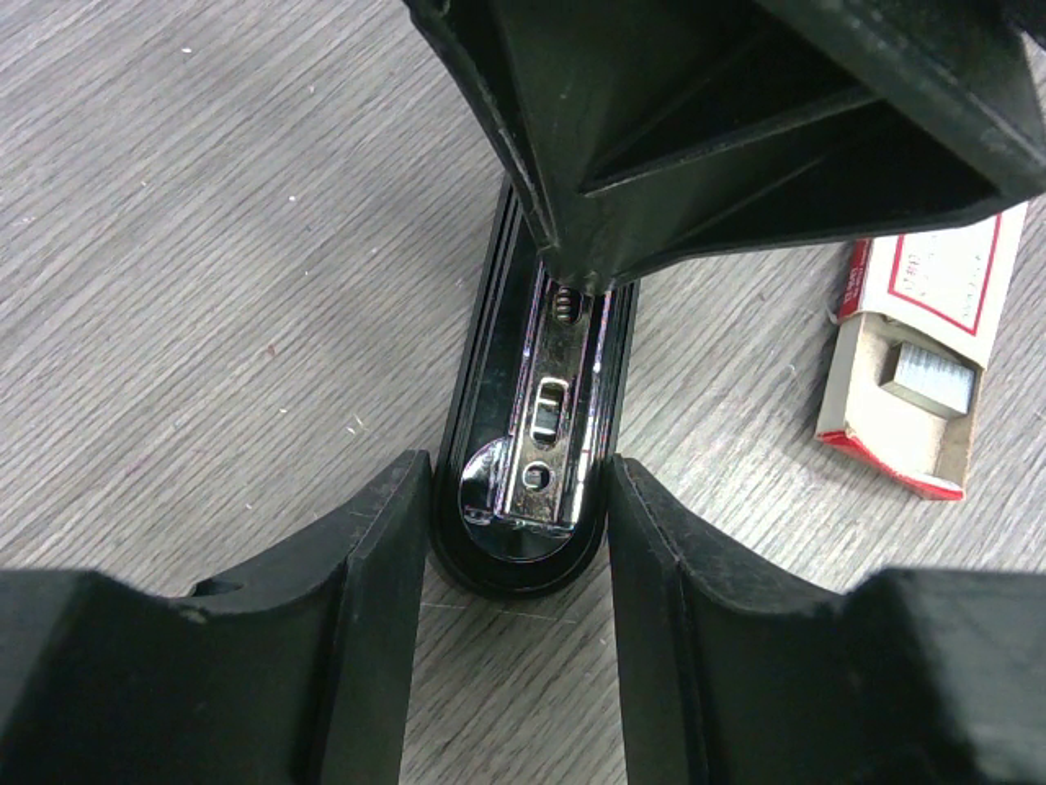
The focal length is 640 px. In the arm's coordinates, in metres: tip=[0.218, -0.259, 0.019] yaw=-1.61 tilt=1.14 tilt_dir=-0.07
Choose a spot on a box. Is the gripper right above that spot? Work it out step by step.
Box: pixel (927, 290)
Going straight down, the gripper lands at: (513, 468)
Error right in the picture ≈ 0.102 m
Error up in the picture ≈ 0.044 m
Picture right, in the arm's axes = (cos(yaw), sin(yaw)) = (cos(-1.61), sin(-1.61)) = (-0.039, -0.999)
Picture up, in the arm's axes = (-sin(yaw), cos(yaw)) = (0.999, -0.039)
Move = error right × picture right + error up × picture up = 0.102 × (-0.039, -0.999) + 0.044 × (0.999, -0.039) = (0.040, -0.104) m
Target = tip + move = (0.218, -0.259) + (0.040, -0.104) = (0.258, -0.363) m
Distance to move = √(0.040² + (-0.104)²) = 0.111 m
Lined up (within 0.02 m)? 0.111 ≥ 0.02, so no
